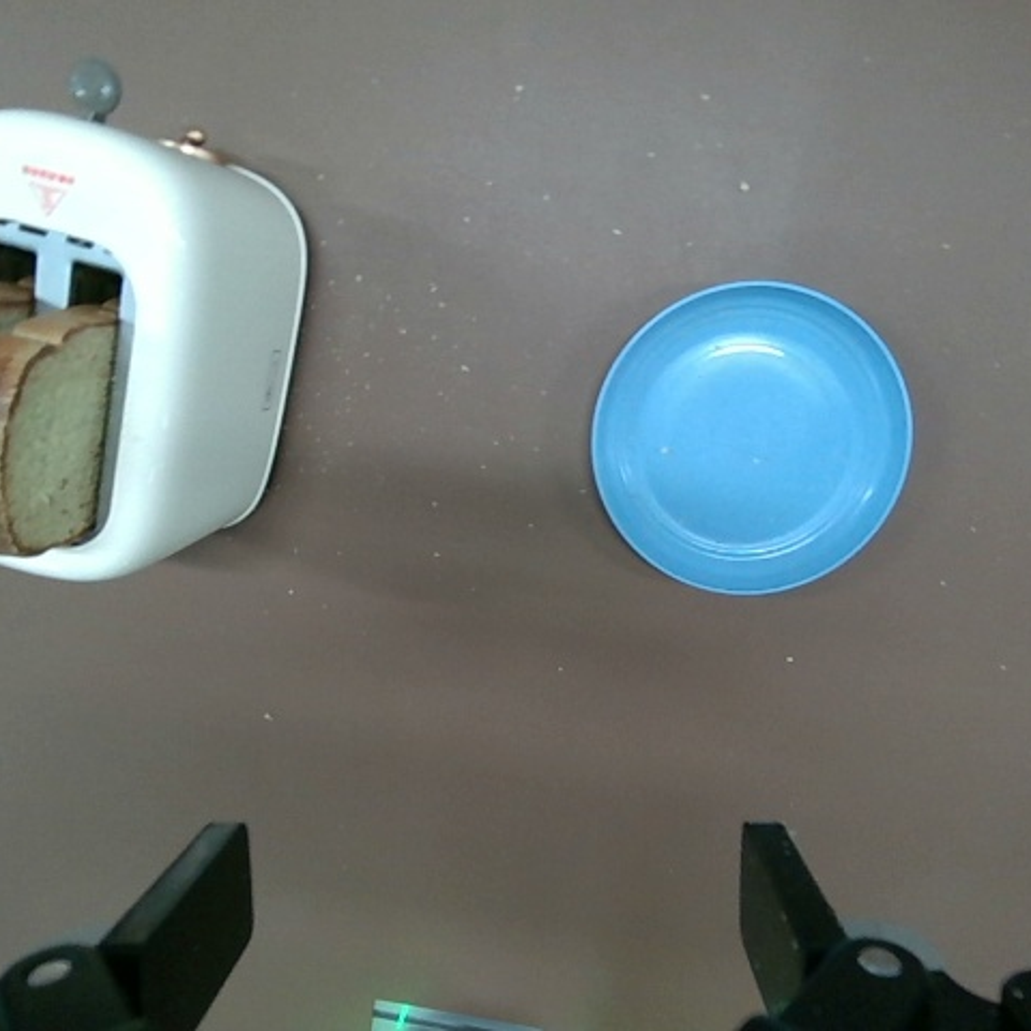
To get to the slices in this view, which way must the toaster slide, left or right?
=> left
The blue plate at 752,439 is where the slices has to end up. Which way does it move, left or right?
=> right
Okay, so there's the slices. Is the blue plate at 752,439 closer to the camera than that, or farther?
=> farther
